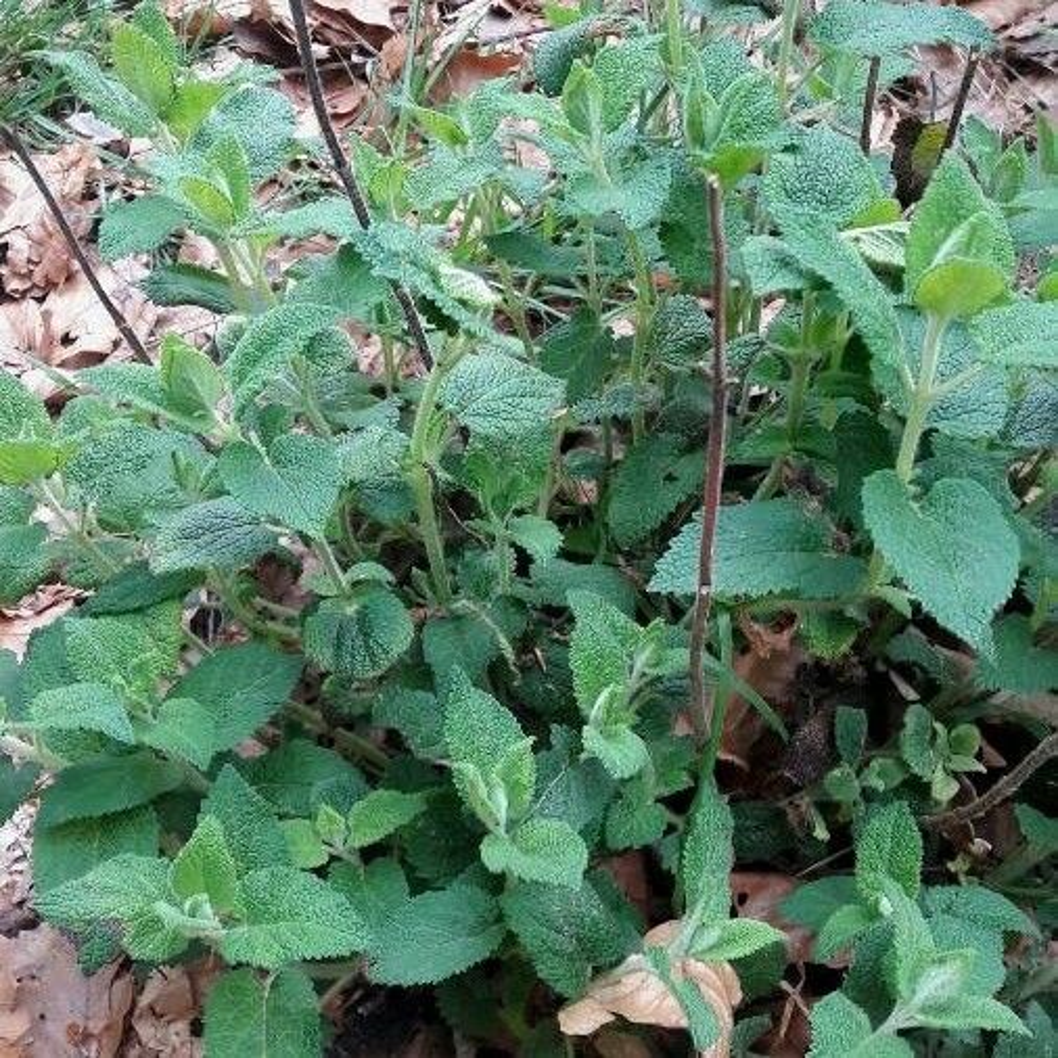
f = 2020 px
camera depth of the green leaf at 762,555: 26.0 in
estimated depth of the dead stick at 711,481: 23.2 in
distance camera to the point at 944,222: 23.7 in
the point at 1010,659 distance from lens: 27.1 in
